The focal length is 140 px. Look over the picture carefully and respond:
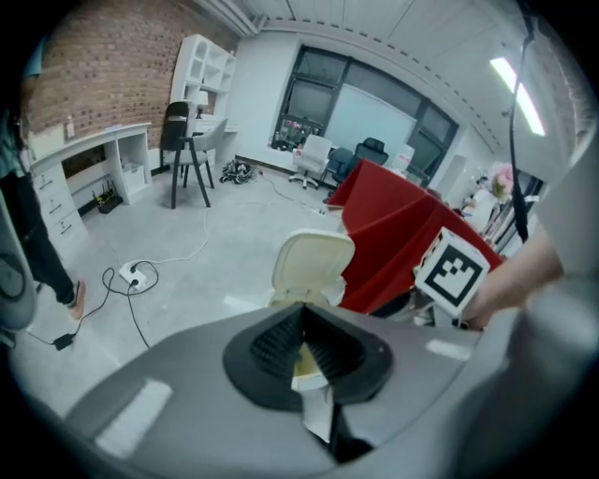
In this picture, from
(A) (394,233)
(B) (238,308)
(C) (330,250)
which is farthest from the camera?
(B) (238,308)

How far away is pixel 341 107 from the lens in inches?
82.23

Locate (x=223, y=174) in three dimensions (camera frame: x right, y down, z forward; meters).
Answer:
(-1.105, -0.827, 1.766)

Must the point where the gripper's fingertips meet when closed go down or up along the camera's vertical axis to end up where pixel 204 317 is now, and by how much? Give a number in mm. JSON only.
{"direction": "down", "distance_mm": 367}

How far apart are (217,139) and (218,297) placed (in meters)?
1.207

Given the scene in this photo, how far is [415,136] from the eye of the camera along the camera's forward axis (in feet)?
6.791

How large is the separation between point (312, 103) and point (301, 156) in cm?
120.7

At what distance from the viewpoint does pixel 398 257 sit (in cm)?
25.4

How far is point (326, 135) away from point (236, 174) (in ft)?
6.224

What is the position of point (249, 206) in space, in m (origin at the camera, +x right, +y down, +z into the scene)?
(-0.542, -0.278, 1.410)

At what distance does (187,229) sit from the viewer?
3.016ft

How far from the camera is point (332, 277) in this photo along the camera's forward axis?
0.398 meters

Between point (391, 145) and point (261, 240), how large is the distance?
3.083m

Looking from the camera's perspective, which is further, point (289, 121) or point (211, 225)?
point (289, 121)

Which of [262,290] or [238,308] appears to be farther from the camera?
[262,290]

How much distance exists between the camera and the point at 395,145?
2.293 metres

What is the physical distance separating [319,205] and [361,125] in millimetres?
1944

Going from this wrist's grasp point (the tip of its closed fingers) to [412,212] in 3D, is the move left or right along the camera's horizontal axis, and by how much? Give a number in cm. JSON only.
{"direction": "right", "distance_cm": 19.7}

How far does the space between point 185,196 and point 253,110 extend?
2.021m

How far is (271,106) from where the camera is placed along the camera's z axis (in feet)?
6.453

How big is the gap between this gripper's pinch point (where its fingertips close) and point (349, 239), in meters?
0.222

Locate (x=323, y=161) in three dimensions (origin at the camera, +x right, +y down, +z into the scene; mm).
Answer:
(379, -1234, 2266)

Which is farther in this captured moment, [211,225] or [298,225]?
[298,225]

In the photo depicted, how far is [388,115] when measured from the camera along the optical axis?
200.1 centimetres

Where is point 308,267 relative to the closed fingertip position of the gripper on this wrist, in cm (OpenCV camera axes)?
(1.0, 3.5, 24.8)

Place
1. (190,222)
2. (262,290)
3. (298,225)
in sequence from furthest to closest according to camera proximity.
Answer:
(298,225) > (190,222) > (262,290)

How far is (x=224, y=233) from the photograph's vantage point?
101.7cm
